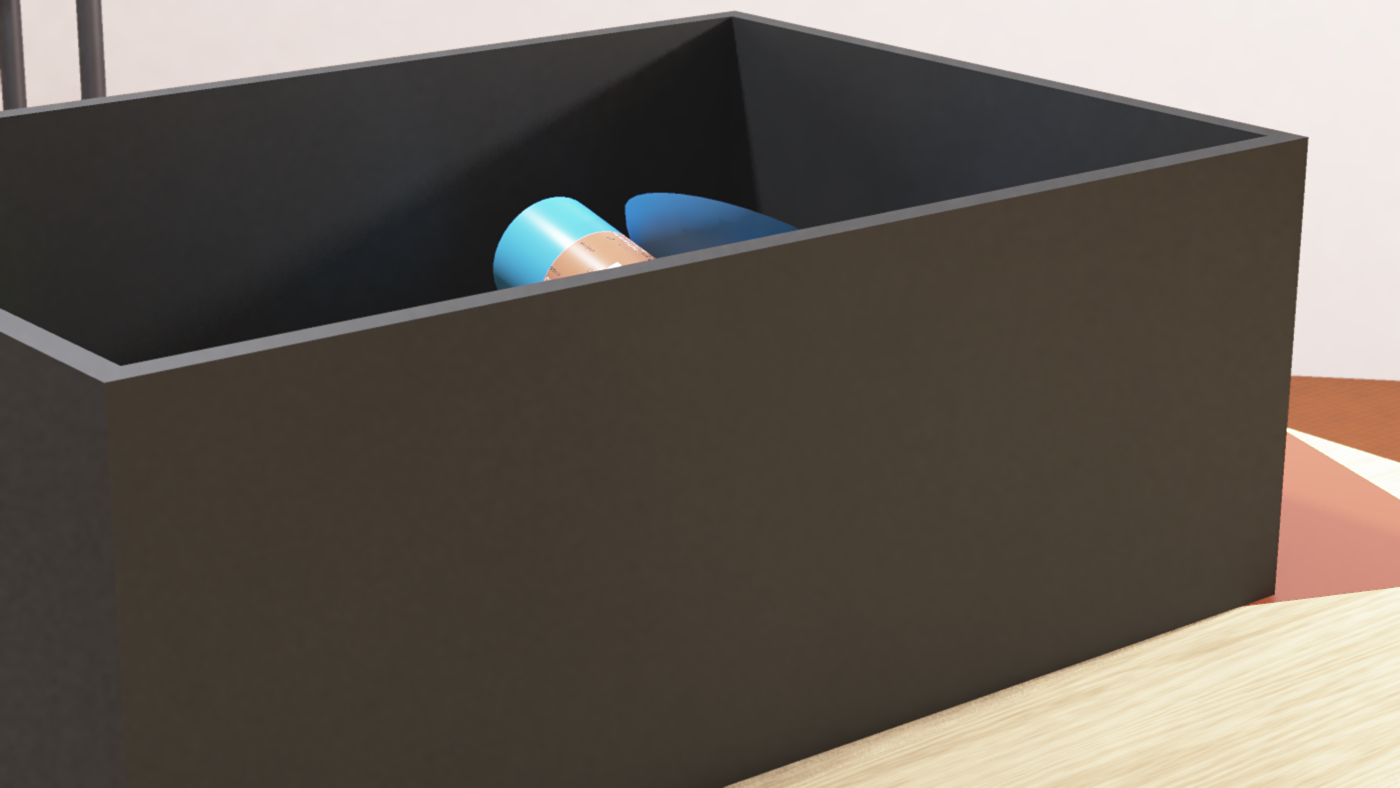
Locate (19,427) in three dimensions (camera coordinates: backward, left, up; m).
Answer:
(-0.982, 0.232, -0.011)

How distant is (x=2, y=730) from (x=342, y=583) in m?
0.144

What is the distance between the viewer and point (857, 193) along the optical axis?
4.964 ft

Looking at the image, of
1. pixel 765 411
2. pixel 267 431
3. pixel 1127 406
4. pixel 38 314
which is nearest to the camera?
pixel 267 431

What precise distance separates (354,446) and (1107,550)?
40.9 centimetres

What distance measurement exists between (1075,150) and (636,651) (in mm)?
410

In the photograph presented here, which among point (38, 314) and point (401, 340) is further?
point (38, 314)

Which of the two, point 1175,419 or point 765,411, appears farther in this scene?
point 1175,419

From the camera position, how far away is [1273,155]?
127.6cm

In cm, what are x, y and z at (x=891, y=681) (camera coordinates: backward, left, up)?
(-119.9, -8.0, -12.0)

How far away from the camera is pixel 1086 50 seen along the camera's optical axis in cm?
462.4

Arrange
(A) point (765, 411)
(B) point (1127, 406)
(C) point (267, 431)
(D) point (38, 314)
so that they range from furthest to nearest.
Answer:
(D) point (38, 314) > (B) point (1127, 406) > (A) point (765, 411) > (C) point (267, 431)

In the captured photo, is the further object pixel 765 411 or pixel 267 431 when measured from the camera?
pixel 765 411

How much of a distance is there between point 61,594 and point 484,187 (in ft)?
1.792

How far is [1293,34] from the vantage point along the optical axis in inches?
179.99

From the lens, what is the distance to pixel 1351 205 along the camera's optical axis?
4641 millimetres

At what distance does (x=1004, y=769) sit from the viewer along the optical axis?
117.0 cm

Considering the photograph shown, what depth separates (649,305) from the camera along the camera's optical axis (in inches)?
41.92

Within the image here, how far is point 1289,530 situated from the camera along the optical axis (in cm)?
143.9

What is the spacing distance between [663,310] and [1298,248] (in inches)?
14.57

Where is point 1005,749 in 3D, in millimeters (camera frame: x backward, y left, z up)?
(-1188, -126, -147)

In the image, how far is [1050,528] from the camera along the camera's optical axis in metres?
1.240

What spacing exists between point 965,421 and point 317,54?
12.245 ft
